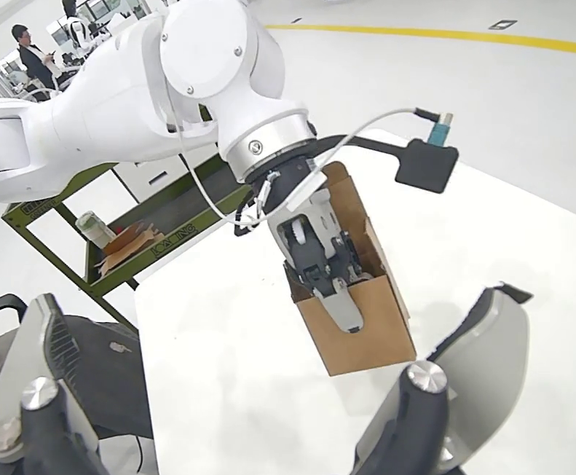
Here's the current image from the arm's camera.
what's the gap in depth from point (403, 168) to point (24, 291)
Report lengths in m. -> 1.666 metres
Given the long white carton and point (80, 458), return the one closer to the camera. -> long white carton not visible
